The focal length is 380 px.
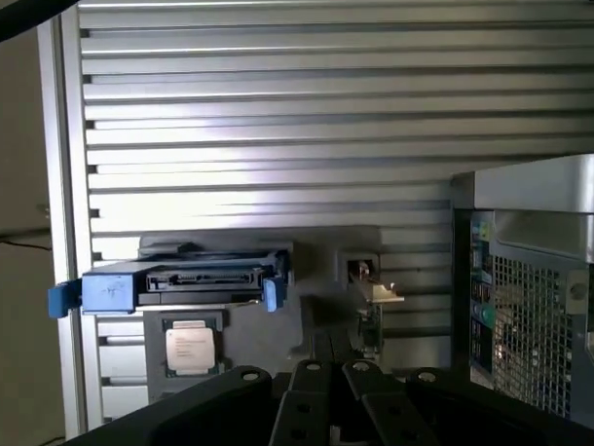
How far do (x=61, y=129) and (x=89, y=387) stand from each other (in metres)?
0.24

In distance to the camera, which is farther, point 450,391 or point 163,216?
point 163,216

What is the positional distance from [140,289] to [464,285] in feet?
0.88

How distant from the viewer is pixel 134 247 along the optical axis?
35.3cm

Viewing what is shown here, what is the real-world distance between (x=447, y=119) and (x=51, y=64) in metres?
0.36

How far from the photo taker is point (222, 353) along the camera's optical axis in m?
0.35

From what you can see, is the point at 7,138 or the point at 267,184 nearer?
the point at 267,184

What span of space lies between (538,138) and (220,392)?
37.3 cm

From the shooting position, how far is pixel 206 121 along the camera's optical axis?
1.141ft

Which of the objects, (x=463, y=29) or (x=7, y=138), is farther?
(x=7, y=138)

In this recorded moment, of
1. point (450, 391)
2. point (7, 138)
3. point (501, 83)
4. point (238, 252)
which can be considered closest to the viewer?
point (450, 391)

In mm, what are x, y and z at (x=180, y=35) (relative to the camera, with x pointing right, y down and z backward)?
(-104, -168, -345)

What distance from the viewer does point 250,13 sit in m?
0.34

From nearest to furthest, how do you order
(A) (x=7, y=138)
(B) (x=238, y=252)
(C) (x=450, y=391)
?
1. (C) (x=450, y=391)
2. (B) (x=238, y=252)
3. (A) (x=7, y=138)

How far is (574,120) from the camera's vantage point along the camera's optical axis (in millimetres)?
350

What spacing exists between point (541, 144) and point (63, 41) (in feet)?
1.46

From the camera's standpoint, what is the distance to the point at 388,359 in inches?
14.18

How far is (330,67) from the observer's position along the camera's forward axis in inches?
13.66

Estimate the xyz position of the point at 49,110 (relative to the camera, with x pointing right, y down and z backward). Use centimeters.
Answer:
(-22.4, -10.2, -34.6)

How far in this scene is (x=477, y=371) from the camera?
1.068ft

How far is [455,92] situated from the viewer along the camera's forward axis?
13.75 inches

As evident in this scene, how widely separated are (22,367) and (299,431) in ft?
5.04

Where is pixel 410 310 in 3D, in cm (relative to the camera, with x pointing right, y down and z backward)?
(10.7, 8.2, -35.8)
